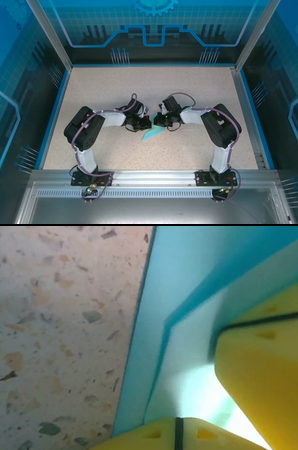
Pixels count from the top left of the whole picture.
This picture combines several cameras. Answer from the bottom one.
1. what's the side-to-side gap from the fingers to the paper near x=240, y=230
right 1.7 centimeters
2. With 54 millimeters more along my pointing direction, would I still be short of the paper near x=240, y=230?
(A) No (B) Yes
(A) No
